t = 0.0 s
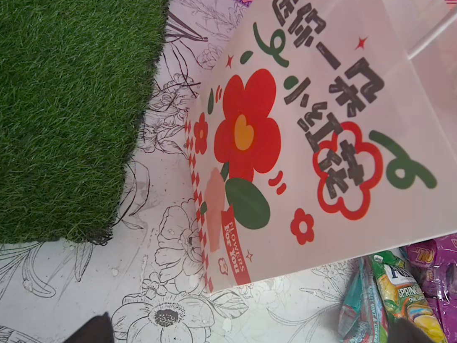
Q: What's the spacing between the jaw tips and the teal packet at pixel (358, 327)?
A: The teal packet at pixel (358, 327) sits 31.4 centimetres from the gripper's fingertips.
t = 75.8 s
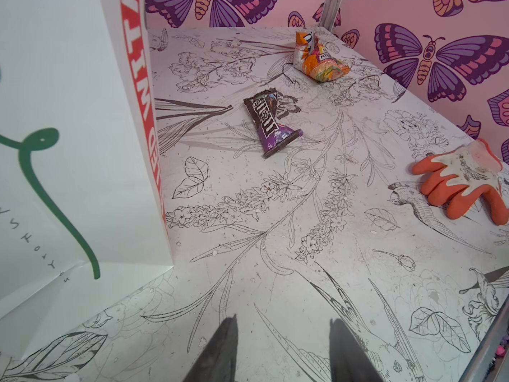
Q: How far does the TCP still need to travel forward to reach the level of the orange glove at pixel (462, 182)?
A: For the fingertips to be even with the orange glove at pixel (462, 182), the arm must advance 28.8 centimetres.
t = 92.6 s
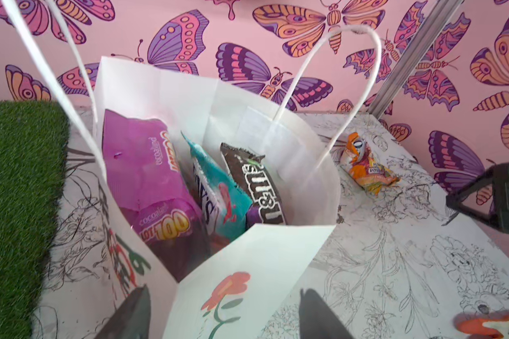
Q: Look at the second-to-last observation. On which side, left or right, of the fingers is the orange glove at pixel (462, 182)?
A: To reach the orange glove at pixel (462, 182), the hand has to go right.
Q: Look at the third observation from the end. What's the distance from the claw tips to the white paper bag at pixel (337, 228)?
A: Measured at the fingertips, my distance to the white paper bag at pixel (337, 228) is 8.7 centimetres.
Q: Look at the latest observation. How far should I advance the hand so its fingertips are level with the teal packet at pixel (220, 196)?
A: The approach depth from the fingertips to the teal packet at pixel (220, 196) is about 13.6 centimetres.
